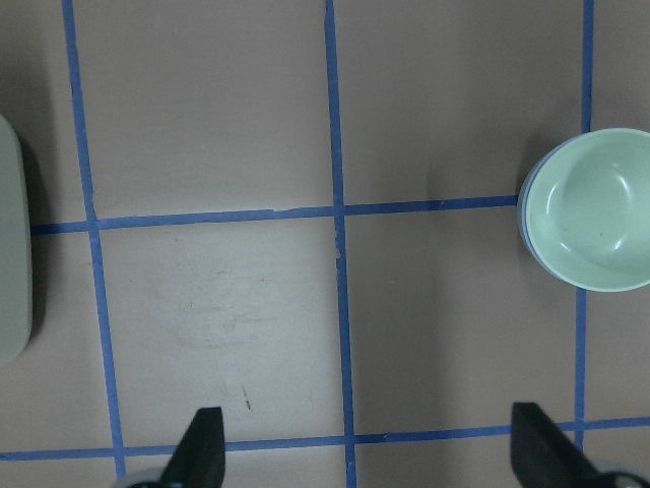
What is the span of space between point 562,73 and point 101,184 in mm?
455

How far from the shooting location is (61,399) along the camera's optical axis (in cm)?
48.5

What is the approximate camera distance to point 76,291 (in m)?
0.470

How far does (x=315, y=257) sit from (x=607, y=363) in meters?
0.321

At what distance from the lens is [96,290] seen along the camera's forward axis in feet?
1.542

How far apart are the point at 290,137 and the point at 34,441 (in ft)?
1.357

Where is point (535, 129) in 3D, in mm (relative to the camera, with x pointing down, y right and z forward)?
(-112, 201, 454)

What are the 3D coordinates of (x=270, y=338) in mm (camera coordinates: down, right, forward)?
(93, -58, 479)

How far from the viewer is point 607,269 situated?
17.20 inches

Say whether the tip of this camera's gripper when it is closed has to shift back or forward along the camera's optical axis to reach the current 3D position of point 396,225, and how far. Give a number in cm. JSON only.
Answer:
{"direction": "forward", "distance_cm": 30.4}

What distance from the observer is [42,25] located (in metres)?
0.437

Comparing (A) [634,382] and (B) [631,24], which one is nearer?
(B) [631,24]

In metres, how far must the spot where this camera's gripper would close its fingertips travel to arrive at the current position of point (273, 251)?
0.318

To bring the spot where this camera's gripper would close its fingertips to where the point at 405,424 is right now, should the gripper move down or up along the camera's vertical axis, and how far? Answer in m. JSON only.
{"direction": "down", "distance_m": 0.129}

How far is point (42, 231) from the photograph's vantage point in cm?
46.2

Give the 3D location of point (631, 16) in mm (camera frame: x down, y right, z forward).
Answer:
(-216, 286, 441)

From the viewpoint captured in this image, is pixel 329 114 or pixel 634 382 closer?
pixel 329 114

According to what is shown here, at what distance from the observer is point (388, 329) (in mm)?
478

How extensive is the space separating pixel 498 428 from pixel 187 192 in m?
0.399

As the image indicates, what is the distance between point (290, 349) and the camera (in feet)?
1.576

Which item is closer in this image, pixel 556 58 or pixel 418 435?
pixel 556 58

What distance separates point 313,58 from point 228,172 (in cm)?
13.4

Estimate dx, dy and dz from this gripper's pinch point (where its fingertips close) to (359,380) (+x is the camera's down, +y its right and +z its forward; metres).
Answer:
(0.081, 0.020, 0.325)

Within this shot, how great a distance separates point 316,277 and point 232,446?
201mm

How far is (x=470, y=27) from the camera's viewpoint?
441mm
